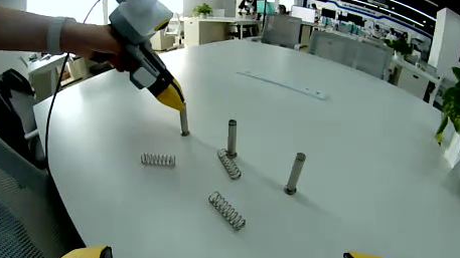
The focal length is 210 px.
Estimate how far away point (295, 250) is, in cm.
20.1
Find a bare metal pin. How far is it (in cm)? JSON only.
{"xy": [291, 187], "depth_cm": 25.8}
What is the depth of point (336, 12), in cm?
402.2
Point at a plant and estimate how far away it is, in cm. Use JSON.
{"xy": [204, 8], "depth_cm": 364.2}
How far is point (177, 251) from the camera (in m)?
0.200
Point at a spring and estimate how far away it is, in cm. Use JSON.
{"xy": [231, 216], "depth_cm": 23.1}
